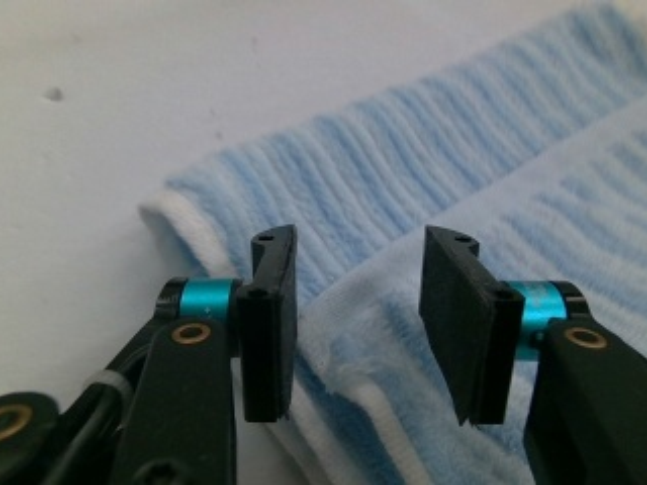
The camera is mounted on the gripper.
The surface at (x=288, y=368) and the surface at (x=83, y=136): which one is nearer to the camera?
surface at (x=288, y=368)
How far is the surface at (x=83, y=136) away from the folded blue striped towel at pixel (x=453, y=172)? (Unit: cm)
13.1
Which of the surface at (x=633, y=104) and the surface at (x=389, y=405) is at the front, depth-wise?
surface at (x=389, y=405)
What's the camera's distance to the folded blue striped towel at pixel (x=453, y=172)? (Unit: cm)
16.3
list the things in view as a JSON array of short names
["striped towel", "gripper", "white surface"]
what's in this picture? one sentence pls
An open black gripper with teal metallic parts is over a folded blue and white striped towel on a white surface.
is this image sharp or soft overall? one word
Soft
